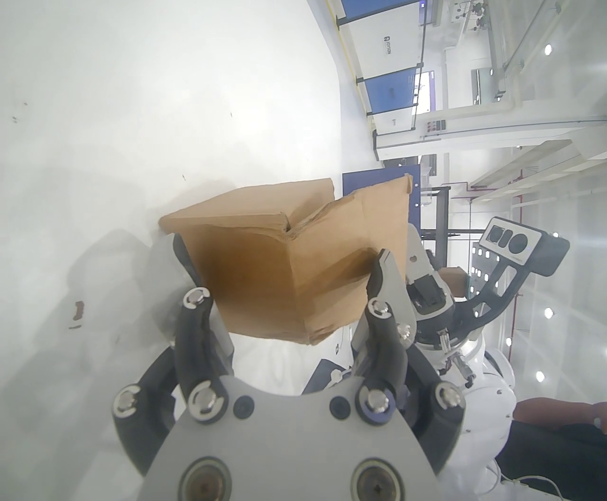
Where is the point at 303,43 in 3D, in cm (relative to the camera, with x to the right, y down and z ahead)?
(1.3, -30.6, 32.3)

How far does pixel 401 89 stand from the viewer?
3.857 m

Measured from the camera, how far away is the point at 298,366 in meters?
0.313

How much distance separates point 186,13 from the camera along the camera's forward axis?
0.145 metres

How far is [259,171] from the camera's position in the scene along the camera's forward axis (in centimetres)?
22.7

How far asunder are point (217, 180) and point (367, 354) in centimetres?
15.6

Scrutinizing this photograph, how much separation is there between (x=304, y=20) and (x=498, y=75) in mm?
6506

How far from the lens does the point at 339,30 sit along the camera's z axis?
2.843 m

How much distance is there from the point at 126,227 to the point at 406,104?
541.2 centimetres

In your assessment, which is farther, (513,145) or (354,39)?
(513,145)

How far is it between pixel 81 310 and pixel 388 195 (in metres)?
0.162

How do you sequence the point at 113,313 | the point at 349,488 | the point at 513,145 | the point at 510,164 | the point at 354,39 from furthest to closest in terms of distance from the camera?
1. the point at 510,164
2. the point at 513,145
3. the point at 354,39
4. the point at 113,313
5. the point at 349,488

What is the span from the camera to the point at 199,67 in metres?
0.157

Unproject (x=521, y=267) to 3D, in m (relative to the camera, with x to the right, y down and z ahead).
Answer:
(0.195, 0.015, 0.184)

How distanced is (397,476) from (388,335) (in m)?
0.041

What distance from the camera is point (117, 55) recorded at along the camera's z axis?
0.350ft

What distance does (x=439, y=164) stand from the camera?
6.034 metres

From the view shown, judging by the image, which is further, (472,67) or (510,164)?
(510,164)

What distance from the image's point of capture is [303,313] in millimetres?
112

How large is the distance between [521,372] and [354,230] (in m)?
7.311

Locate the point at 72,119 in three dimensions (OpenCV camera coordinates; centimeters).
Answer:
(-9.8, -5.7, 9.1)

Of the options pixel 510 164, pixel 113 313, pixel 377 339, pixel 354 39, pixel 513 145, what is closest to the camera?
pixel 377 339

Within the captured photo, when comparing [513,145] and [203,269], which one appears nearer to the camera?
[203,269]
